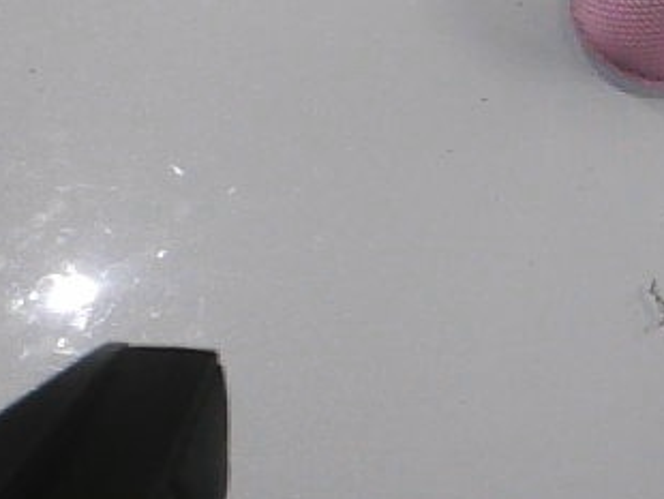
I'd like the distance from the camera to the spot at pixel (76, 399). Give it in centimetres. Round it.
10 centimetres
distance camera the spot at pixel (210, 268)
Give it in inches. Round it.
15 inches
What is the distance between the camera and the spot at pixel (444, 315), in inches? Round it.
14 inches
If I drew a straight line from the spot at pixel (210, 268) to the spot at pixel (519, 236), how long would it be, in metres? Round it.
0.11 metres
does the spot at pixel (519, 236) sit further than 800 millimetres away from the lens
no
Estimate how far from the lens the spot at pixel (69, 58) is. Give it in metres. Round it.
0.43 metres
